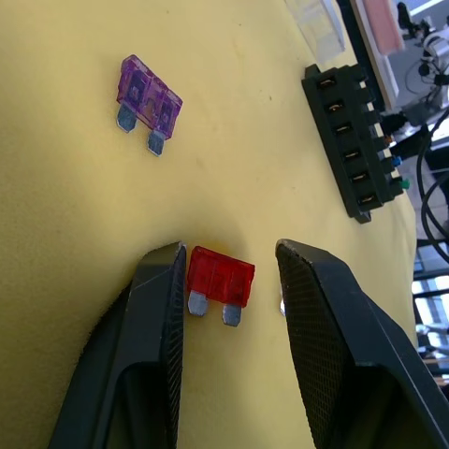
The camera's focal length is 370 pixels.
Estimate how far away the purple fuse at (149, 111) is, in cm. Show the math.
Physical size ≈ 2.0 cm
Opposite edges: (119, 83), (173, 133)
Apparent size = √((173 − 119)² + (133 − 83)²) = 74 px
Depth = focal length × physical size / apparent size = 370 × 2.0 / 74 = 10.0 cm
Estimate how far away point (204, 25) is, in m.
0.14
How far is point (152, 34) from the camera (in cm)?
11.5
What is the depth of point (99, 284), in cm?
7.7
